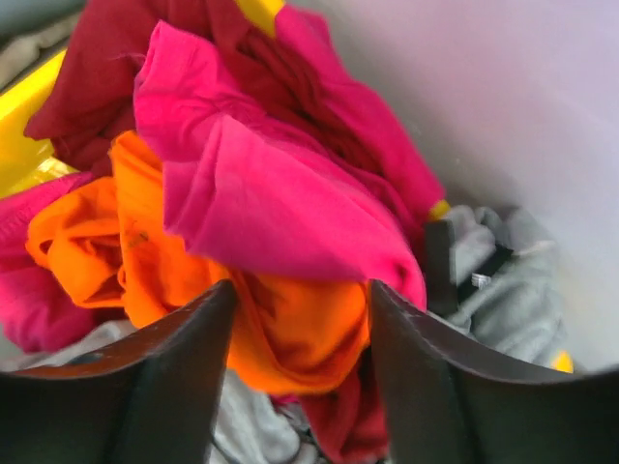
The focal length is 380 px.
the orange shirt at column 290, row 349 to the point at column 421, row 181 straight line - 5 inches
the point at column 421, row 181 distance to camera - 9 inches
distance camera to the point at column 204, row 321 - 4 inches
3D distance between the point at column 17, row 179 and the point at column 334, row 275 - 10 inches
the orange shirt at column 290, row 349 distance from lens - 6 inches
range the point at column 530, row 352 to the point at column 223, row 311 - 7 inches
